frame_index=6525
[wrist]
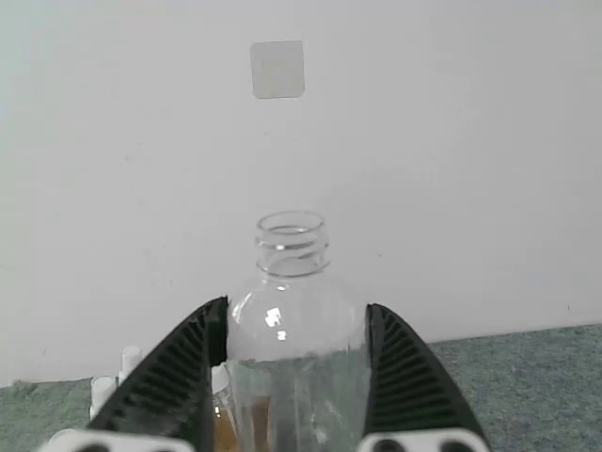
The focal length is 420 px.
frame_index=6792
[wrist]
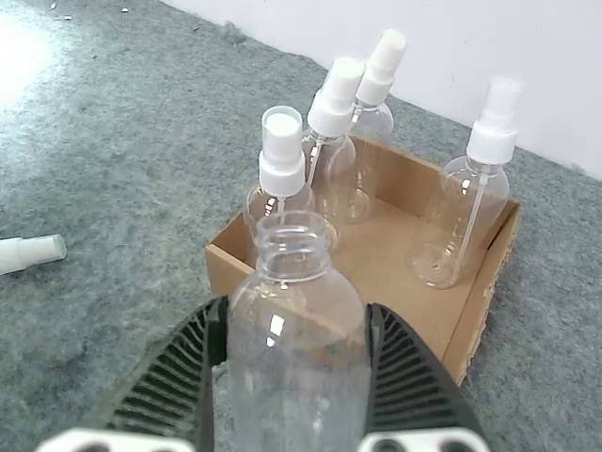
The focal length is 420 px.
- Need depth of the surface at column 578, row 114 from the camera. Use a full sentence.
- From the lens, the surface at column 578, row 114 is about 17 inches away.
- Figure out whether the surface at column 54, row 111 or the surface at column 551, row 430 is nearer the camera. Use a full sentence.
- Weighing the surface at column 551, row 430 against the surface at column 54, row 111 for camera distance, the nearer is the surface at column 551, row 430.
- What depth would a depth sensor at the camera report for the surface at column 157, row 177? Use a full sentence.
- The depth of the surface at column 157, row 177 is 14 inches.
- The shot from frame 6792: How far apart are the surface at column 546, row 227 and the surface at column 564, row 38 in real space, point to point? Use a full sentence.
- Measured in 3D, the distance from the surface at column 546, row 227 to the surface at column 564, row 38 is 7 inches.
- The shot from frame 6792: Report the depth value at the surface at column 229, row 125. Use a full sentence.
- The camera is separated from the surface at column 229, row 125 by 16 inches.
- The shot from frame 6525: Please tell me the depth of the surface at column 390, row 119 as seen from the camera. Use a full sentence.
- Measured from the camera, the surface at column 390, row 119 is 21 inches away.
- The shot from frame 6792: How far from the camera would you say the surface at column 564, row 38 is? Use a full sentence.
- The distance between the camera and the surface at column 564, row 38 comes out to 15 inches.
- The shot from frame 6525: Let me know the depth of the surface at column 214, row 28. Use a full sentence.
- Along the camera's viewing axis, the surface at column 214, row 28 is 19 inches out.
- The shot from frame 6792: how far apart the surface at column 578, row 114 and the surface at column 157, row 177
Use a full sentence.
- The distance of the surface at column 578, row 114 from the surface at column 157, row 177 is about 16 inches.
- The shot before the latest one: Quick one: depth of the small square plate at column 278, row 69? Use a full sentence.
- The small square plate at column 278, row 69 lies at roughly 20 inches from the camera.
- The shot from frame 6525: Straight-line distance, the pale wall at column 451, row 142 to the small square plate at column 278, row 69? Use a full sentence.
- Measured point to point, the pale wall at column 451, row 142 and the small square plate at column 278, row 69 are 9 inches apart.
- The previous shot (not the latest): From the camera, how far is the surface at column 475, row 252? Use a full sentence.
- Measured from the camera, the surface at column 475, row 252 is 23 inches away.
